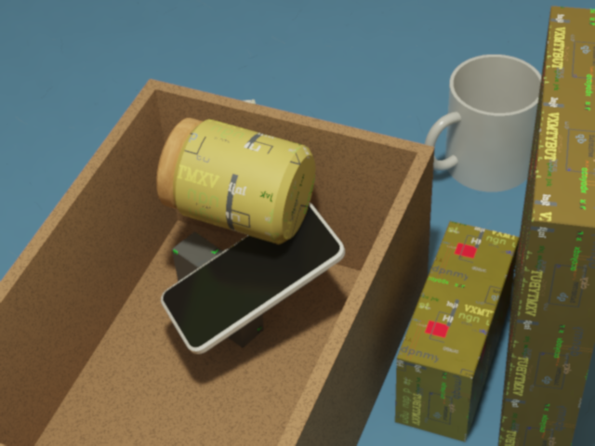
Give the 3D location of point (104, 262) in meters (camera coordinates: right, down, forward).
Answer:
(-0.166, 0.034, 1.029)

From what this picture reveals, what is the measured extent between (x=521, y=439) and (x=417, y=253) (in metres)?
0.184

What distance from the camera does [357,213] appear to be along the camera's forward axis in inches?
41.36

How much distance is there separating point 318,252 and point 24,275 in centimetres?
23.7

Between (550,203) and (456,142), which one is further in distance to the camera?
(456,142)

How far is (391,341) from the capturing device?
3.313ft

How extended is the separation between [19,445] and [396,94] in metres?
0.553

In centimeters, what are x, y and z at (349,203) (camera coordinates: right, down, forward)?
(4.5, -1.7, 104.6)

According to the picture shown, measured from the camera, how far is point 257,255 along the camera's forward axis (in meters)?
0.999

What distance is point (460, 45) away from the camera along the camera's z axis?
1.327 meters

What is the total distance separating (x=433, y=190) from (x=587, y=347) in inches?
14.66

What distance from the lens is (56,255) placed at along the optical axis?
37.13 inches

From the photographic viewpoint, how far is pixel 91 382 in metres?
1.033

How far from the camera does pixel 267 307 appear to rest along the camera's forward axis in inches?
38.23

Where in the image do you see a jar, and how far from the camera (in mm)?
[236,178], 941 mm

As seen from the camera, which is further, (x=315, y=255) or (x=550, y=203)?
(x=315, y=255)

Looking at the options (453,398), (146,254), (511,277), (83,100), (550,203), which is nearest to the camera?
(550,203)

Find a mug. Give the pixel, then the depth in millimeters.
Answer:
(489, 137), 1120 millimeters

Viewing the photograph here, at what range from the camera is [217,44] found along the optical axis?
134.7 centimetres
